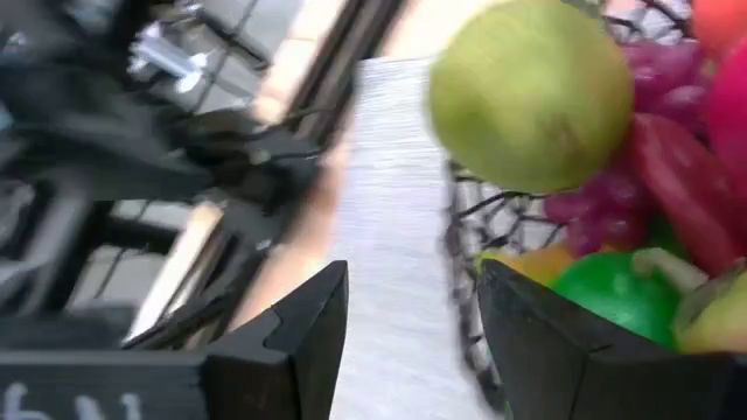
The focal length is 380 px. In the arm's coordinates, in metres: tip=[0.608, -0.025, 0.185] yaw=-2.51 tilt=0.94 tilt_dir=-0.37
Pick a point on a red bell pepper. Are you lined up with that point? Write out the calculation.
Red bell pepper: pixel (681, 173)
Where the gripper would land, going straight down: (556, 327)
Gap right in the image: about 0.071 m
Gap up in the image: about 0.032 m
Image right, in the arm's axes = (cos(yaw), sin(yaw)) = (cos(-2.51), sin(-2.51)) = (-0.807, -0.590)
Image up, in the arm's axes = (-sin(yaw), cos(yaw)) = (0.590, -0.807)
Move = gap right * image right + gap up * image up = 0.071 * (-0.807, -0.590) + 0.032 * (0.590, -0.807) = (-0.038, -0.068) m
Goal = tip + move = (0.608, -0.025) + (-0.038, -0.068) = (0.570, -0.093) m
Length of the move = sqrt((-0.038)^2 + (-0.068)^2) = 0.078 m
Lined up (within 0.02 m)? 0.078 >= 0.02, so no
